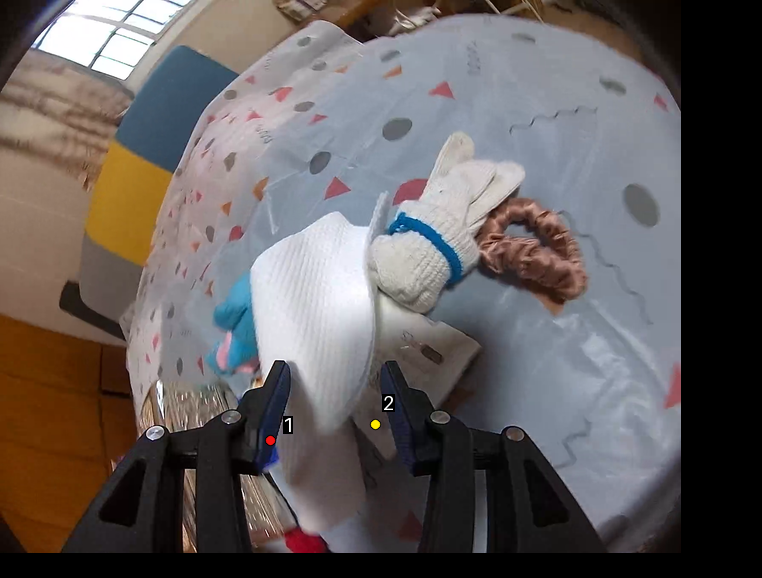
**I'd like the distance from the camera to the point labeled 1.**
78 mm

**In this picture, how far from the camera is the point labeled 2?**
145 mm

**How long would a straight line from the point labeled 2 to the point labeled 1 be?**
87 mm

